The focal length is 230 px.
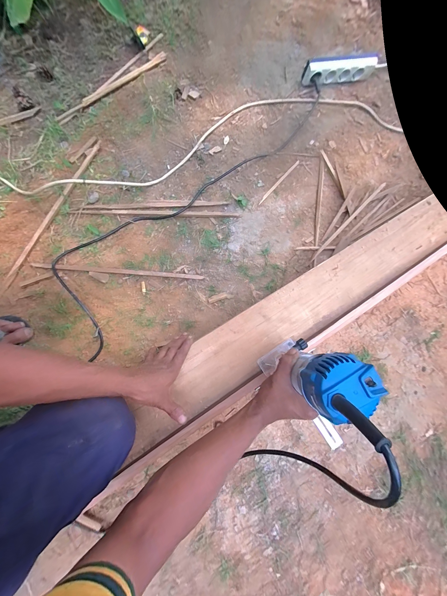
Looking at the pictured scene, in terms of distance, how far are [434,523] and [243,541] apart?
0.434 meters

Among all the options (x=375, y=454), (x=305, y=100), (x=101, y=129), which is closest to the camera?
(x=375, y=454)

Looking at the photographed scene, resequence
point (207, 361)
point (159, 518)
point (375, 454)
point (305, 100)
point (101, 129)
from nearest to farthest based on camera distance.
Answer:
1. point (159, 518)
2. point (207, 361)
3. point (375, 454)
4. point (101, 129)
5. point (305, 100)

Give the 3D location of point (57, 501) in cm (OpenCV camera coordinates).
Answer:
(-21.6, 26.5, 29.8)

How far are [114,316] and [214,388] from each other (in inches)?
12.22

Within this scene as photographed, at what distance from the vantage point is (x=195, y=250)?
63.3 centimetres

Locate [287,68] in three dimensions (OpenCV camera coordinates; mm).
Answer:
(219, -784, 782)

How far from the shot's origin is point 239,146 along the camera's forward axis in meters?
0.716

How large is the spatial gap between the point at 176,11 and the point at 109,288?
1001mm

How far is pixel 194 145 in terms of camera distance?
0.688 metres

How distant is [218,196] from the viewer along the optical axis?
2.212 feet

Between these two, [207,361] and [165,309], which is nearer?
[207,361]

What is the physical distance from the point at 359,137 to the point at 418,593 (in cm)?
117.1

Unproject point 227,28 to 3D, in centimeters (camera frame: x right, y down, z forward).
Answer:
(1.2, -93.6, 79.5)

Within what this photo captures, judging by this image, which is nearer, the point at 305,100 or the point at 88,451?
the point at 88,451

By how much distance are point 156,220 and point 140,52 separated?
0.600 metres

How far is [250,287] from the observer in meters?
0.621

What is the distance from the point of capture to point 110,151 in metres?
0.680

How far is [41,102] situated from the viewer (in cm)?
67.6

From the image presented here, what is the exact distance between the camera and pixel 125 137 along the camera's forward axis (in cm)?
68.9

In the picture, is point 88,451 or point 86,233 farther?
point 86,233

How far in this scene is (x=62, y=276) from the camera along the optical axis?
0.591m

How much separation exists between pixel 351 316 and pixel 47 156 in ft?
2.980
